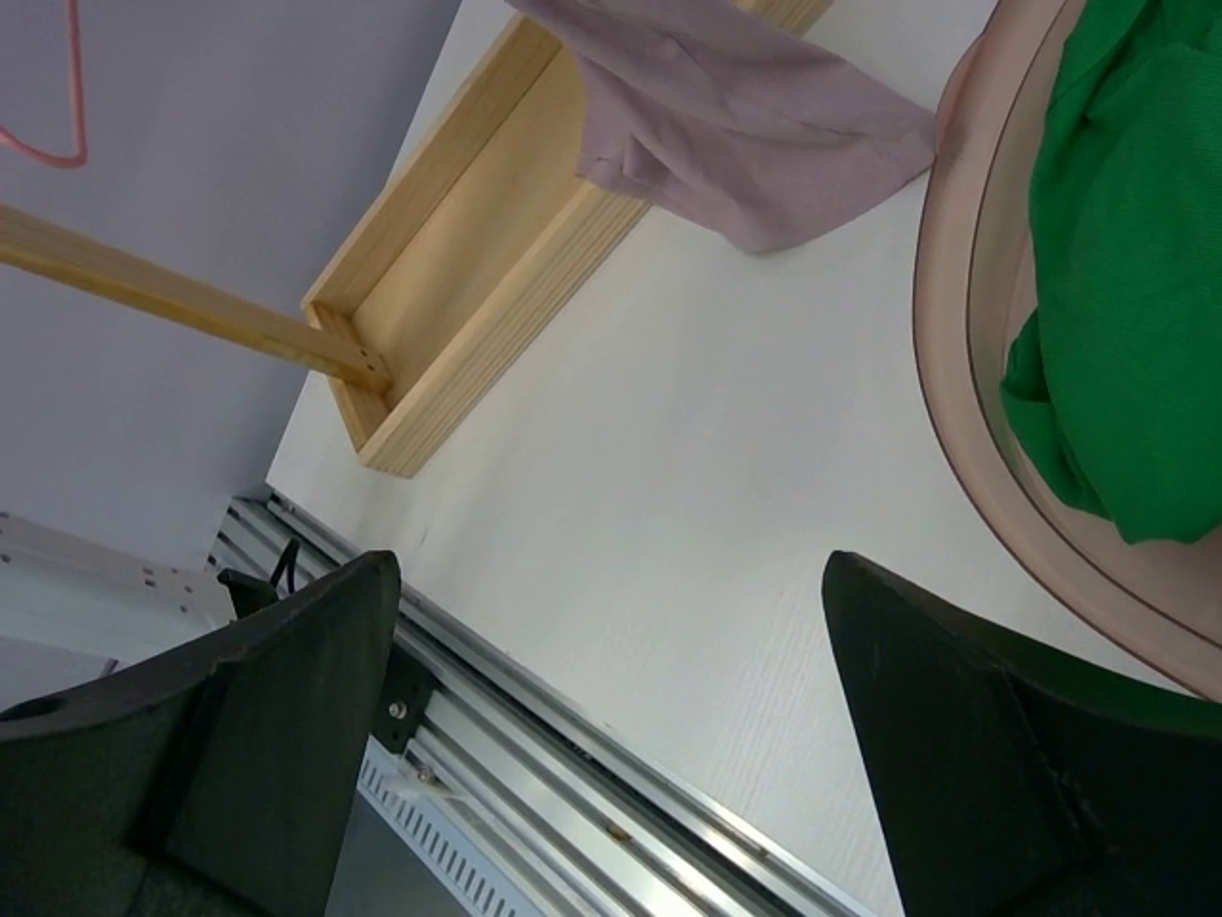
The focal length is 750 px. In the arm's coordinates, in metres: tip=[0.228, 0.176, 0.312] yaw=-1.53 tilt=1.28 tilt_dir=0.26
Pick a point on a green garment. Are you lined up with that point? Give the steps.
Green garment: pixel (1114, 373)
Spot straight below the gripper: (958, 662)
Error right in the image ≈ 0.094 m
Error up in the image ≈ 0.103 m
Image right, in the arm's axes = (cos(yaw), sin(yaw)) = (cos(-1.53), sin(-1.53)) = (0.041, -0.999)
Image up, in the arm's axes = (-sin(yaw), cos(yaw)) = (0.999, 0.041)
Move = error right × image right + error up × image up = 0.094 × (0.041, -0.999) + 0.103 × (0.999, 0.041) = (0.107, -0.090) m
Target = tip + move = (0.228, 0.176) + (0.107, -0.090) = (0.335, 0.086) m
Distance to move = √(0.107² + (-0.090)²) = 0.140 m
Lined up (within 0.02 m)? 0.140 ≥ 0.02, so no
